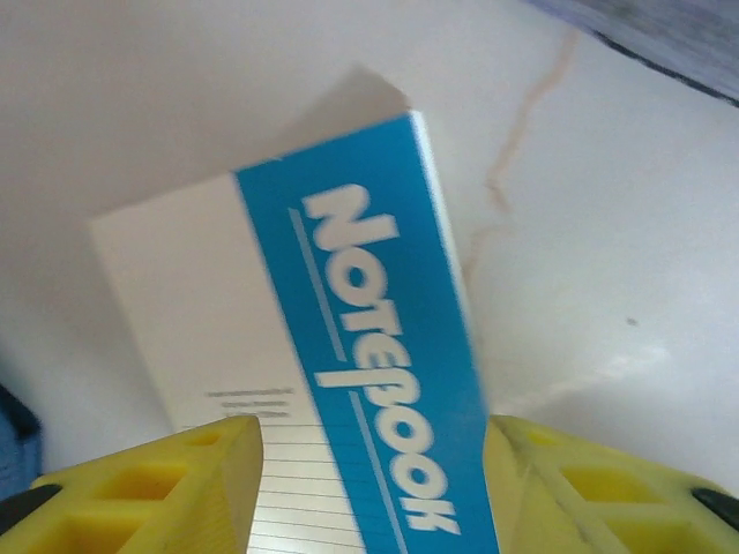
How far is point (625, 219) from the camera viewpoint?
0.10 m

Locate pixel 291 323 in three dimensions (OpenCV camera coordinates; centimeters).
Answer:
(-2.6, 1.6, 15.4)

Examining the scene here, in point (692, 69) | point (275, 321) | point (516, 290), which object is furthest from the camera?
point (275, 321)

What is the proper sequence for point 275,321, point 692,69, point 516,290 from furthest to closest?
point 275,321 > point 516,290 > point 692,69

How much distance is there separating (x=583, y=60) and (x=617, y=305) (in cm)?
5.7

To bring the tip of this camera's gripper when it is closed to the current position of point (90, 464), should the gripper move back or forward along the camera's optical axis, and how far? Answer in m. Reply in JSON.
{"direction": "back", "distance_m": 0.024}

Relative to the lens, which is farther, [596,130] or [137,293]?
[137,293]

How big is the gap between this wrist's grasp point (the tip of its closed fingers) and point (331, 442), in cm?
7.7

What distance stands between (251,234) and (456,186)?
0.07 meters

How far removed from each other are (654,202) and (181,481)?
0.11 meters

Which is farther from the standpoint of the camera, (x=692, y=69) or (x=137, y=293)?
(x=137, y=293)

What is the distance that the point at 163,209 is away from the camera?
16.0 centimetres

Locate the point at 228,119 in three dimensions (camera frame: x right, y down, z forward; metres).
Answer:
(-0.042, -0.048, 0.137)

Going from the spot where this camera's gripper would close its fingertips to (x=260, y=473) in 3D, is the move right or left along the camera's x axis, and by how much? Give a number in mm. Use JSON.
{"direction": "left", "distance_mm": 24}

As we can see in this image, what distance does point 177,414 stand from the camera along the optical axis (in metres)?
0.20

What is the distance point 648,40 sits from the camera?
0.301 feet

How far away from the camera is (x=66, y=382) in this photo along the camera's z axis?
22.3 centimetres

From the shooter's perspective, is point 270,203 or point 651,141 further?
point 270,203

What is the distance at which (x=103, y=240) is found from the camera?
0.584ft

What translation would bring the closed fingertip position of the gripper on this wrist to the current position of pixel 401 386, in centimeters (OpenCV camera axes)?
(0.9, 0.1, 5.0)

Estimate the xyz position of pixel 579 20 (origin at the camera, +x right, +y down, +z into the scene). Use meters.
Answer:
(0.045, -0.055, 0.096)

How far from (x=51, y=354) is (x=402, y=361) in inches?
7.27

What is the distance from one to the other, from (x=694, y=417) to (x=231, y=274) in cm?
14.1

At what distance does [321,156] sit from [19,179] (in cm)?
14.4

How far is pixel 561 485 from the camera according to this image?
65 millimetres

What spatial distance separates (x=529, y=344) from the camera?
12.3cm

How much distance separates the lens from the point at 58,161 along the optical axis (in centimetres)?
17.4
